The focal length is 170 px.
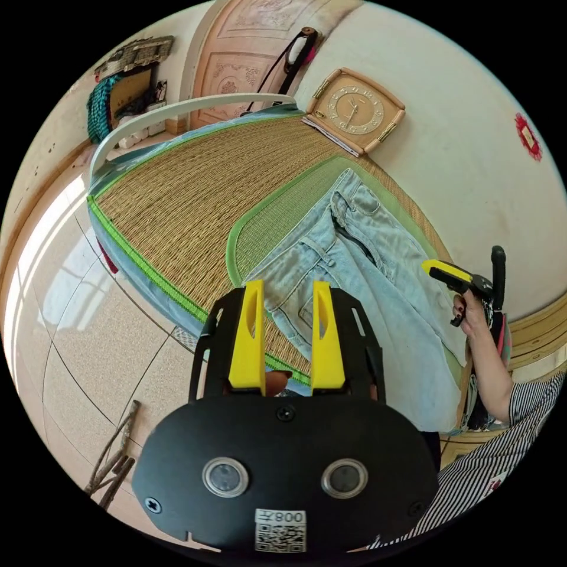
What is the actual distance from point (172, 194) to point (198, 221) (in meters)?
0.085

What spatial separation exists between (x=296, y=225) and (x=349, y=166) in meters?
0.470

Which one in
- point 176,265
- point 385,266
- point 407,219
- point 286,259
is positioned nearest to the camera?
point 176,265

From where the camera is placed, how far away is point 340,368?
6.7 cm

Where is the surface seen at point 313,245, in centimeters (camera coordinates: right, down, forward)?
(5.1, -7.8, 29.3)

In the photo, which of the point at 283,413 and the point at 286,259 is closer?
the point at 283,413

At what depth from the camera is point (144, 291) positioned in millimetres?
213

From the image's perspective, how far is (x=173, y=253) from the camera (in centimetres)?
20.5

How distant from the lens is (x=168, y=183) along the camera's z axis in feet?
0.749

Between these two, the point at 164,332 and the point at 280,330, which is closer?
the point at 280,330

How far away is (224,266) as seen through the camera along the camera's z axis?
22.9 cm

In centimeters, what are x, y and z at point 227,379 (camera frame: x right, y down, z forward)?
(-2.5, 3.9, 6.3)

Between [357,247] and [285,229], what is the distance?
0.526 ft

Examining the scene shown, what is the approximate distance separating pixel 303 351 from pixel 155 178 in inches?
16.40

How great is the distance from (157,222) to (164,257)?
0.068 m

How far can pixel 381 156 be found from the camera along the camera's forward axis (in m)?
0.613

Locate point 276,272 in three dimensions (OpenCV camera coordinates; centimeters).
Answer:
(-1.3, -2.5, 25.7)

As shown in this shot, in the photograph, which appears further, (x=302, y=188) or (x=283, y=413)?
(x=302, y=188)

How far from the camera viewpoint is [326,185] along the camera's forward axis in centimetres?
40.1

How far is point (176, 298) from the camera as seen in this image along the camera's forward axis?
18.8 cm

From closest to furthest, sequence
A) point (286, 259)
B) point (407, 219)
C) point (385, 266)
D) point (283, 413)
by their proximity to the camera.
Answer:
point (283, 413) < point (286, 259) < point (385, 266) < point (407, 219)

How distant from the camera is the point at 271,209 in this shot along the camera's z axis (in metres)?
0.295

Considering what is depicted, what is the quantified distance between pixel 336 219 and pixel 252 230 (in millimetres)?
195
